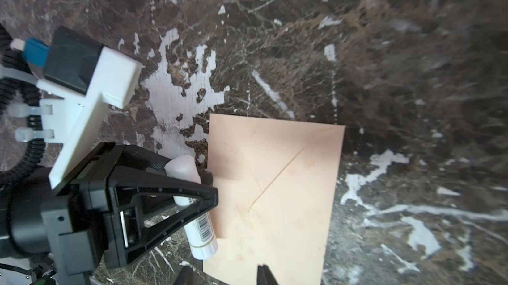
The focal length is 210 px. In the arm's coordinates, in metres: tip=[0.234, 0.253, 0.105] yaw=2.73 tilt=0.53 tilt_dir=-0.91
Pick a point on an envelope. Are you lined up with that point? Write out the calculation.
Envelope: pixel (275, 194)
Where the gripper would land: (272, 179)
Error right in the image ~ 0.003 m
Error up in the image ~ -0.013 m
Image right, in the arm's axes = (cos(yaw), sin(yaw)) = (cos(2.73), sin(2.73)) = (-0.916, 0.400)
Image up, in the arm's axes = (-sin(yaw), cos(yaw)) = (-0.400, -0.916)
Move = error right * image right + error up * image up = 0.003 * (-0.916, 0.400) + (-0.013) * (-0.400, -0.916) = (0.002, 0.013) m
New position = tip + move = (0.234, 0.253) + (0.002, 0.013) = (0.236, 0.266) m
Distance to move = sqrt(0.002**2 + 0.013**2) = 0.013 m
Lined up (within 0.02 m)? 0.013 < 0.02, so yes
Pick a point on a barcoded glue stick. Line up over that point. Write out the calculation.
Barcoded glue stick: pixel (203, 233)
Where the gripper would land: (272, 179)
Error right in the image ~ -0.051 m
Error up in the image ~ -0.045 m
Image right, in the arm's axes = (cos(yaw), sin(yaw)) = (cos(2.73), sin(2.73)) = (-0.916, 0.400)
Image up, in the arm's axes = (-sin(yaw), cos(yaw)) = (-0.400, -0.916)
Move = error right * image right + error up * image up = -0.051 * (-0.916, 0.400) + (-0.045) * (-0.400, -0.916) = (0.065, 0.021) m
New position = tip + move = (0.234, 0.253) + (0.065, 0.021) = (0.299, 0.274) m
Distance to move = sqrt(0.065**2 + 0.021**2) = 0.068 m
Already lined up (within 0.02 m)? 0.068 >= 0.02, so no
